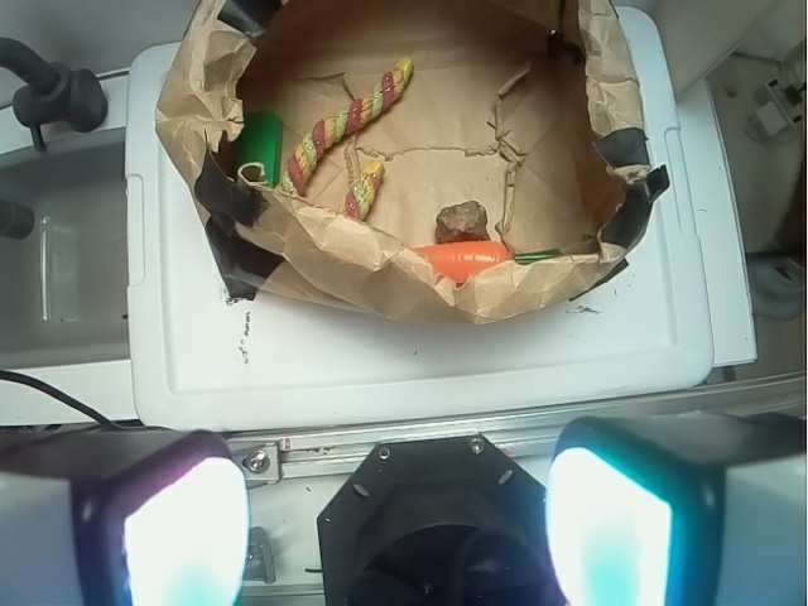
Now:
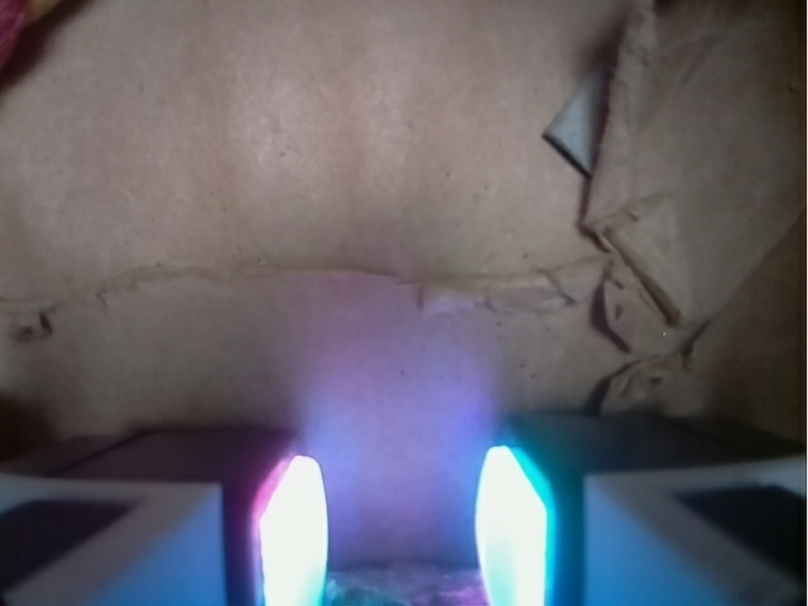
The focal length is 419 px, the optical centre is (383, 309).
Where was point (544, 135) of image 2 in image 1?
[487, 123]
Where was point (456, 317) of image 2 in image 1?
[472, 156]
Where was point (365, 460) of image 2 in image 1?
[455, 185]
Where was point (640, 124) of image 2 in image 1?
[505, 119]
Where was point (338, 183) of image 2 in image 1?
[449, 133]
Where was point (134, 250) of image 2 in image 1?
[413, 145]
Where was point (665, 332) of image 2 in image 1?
[517, 157]
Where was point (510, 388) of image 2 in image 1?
[485, 170]
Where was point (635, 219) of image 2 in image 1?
[506, 135]
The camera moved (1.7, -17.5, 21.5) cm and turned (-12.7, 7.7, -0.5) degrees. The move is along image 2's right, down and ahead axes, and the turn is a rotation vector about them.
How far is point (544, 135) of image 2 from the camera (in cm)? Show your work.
In image 1: (487, 123)
Lens distortion: small
With the camera's turn undone = (487, 123) rotated by (12.7, -7.7, 0.5) degrees = (441, 5)
Disparity in y = 5 - 135 = -130 px
Pixels from centre = 5 - 309 = -304 px
Depth = (focal length * move down - pixels from centre * move ahead) / disparity = (419 * (-17.5) - (-304) * 21.5) / (-130) = (-7332.5 - (-6536)) / (-130) = -796.5 / (-130) = 6.1 cm
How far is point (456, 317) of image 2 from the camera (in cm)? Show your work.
In image 1: (472, 156)
Lens distortion: small
With the camera's turn undone = (472, 156) rotated by (12.7, -7.7, 0.5) degrees = (423, 45)
Disparity in y = 45 - 317 = -272 px
Pixels from centre = 45 - 309 = -264 px
Depth = (focal length * move down - pixels from centre * move ahead) / disparity = (419 * (-17.5) - (-264) * 21.5) / (-272) = (-7332.5 - (-5676)) / (-272) = -1656.5 / (-272) = 6.1 cm
